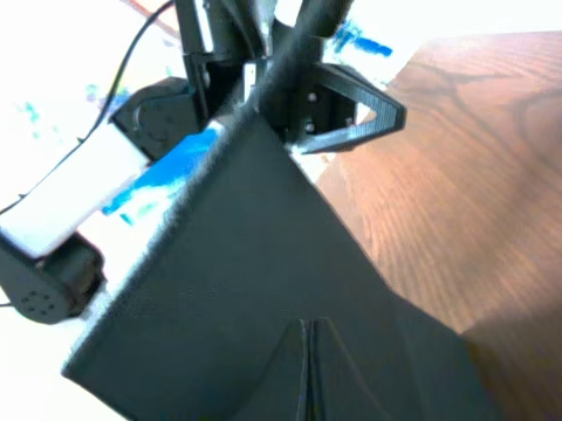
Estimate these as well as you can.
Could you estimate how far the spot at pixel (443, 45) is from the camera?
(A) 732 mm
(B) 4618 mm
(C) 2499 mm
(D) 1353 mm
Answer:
A
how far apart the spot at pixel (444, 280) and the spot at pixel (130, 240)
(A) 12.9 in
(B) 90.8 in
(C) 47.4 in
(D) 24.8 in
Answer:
C
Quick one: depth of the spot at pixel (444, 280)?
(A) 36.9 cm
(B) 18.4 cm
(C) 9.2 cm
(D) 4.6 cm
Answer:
A
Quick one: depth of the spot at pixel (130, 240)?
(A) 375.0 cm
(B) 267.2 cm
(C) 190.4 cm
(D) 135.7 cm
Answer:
D
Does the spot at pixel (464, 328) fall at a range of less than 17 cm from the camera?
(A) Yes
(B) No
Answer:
B
